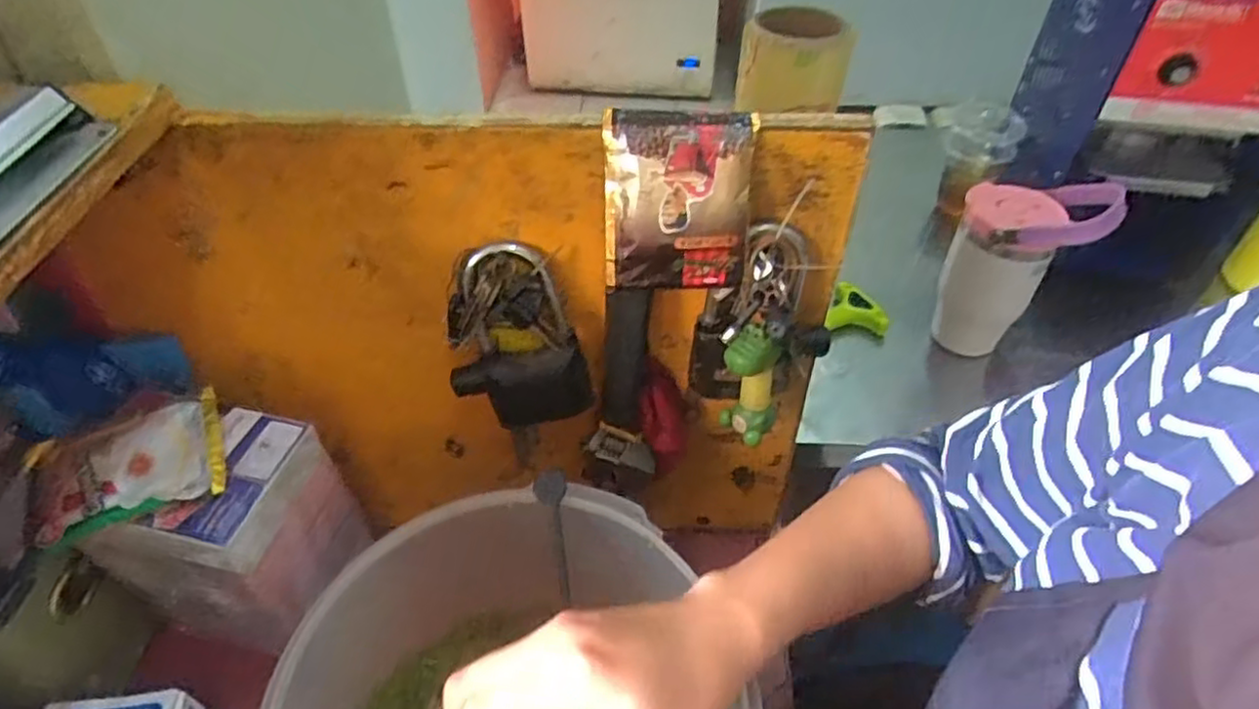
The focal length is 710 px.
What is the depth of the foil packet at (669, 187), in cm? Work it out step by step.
Endpoints: (678, 111), (678, 287)
Actual span ≈ 10.5 cm
Span in pixels = 287 - 111 = 176 px
Distance from the camera = focal length × actual span / span in pixels = 710 × 10.5 / 176 = 42.4 cm
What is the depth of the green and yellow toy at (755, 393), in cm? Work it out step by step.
Endpoints: (755, 322), (744, 443)
Actual span ≈ 8.1 cm
Span in pixels = √((755 - 744)² + (443 - 322)²) = 121 px
Distance from the camera = focal length × actual span / span in pixels = 710 × 8.1 / 121 = 47.5 cm
